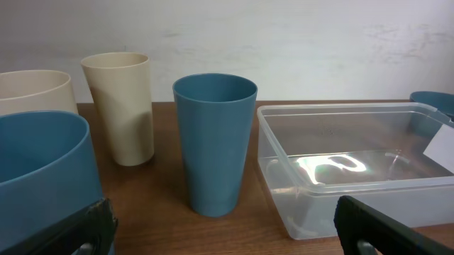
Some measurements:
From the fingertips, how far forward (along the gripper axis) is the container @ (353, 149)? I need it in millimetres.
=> approx. 298 mm
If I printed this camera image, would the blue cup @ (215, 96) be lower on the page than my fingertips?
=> nope
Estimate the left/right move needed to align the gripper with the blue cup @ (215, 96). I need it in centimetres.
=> 1.5 cm to the left
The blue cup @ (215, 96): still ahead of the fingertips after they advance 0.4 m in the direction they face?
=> nope
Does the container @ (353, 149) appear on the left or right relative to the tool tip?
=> right
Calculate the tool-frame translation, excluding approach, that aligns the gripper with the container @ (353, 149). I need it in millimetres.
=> 236 mm to the right and 154 mm down
